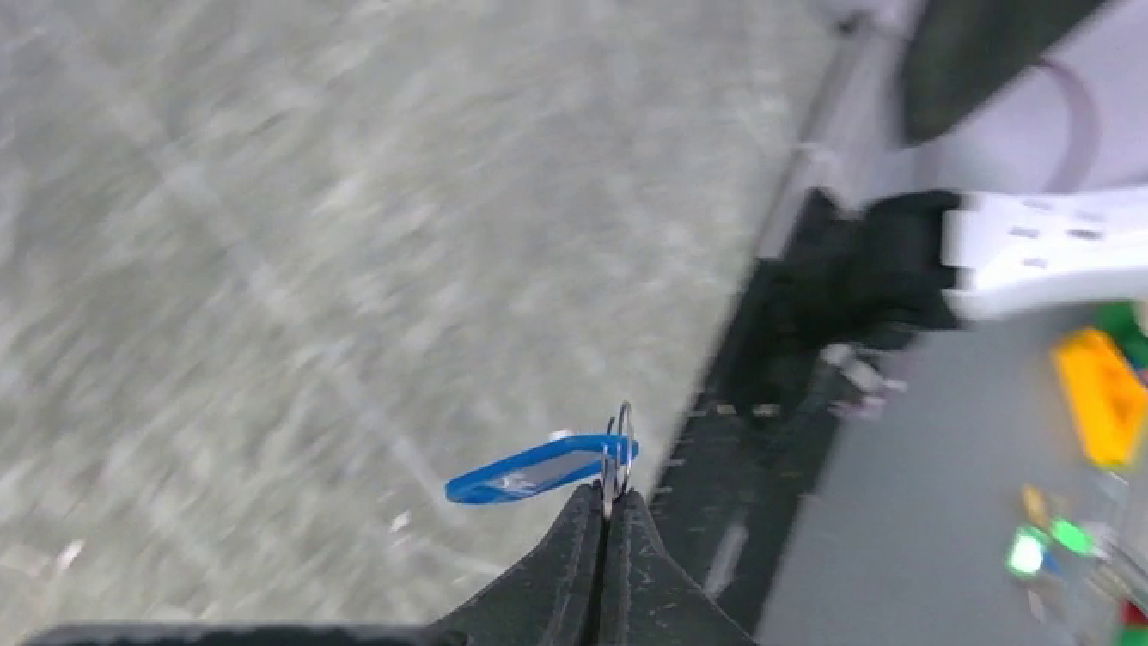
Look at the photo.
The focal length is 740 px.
How far does the yellow block near (1109, 399) extend at its longest?
a: 0.15 m
b: 0.10 m

a: 0.15 m

what depth is the yellow block near (1109, 399) at
a: 0.39 m
b: 1.46 m
c: 0.75 m

c: 0.75 m

